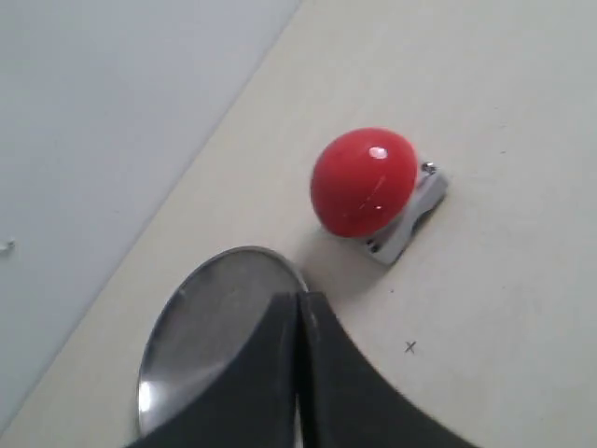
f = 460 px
The left/right displacement of the red button relative to the tool tip is 5 centimetres to the right.
Moving straight along its axis, the tool tip reaches the level of the red button after 21 centimetres.
